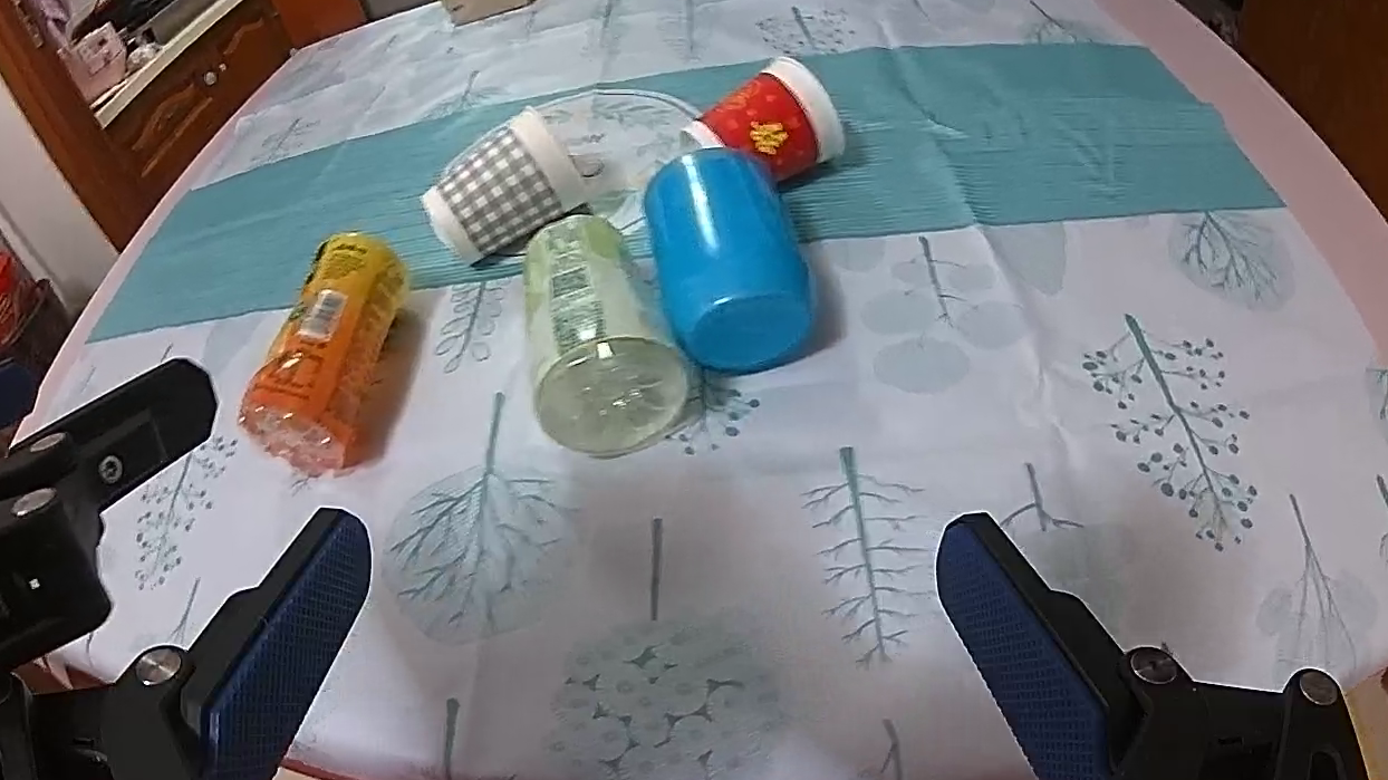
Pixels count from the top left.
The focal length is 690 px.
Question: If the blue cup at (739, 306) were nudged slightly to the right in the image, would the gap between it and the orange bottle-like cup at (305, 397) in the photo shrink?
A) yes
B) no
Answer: B

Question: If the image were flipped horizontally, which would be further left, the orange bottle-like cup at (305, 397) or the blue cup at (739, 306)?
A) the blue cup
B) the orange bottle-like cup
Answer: A

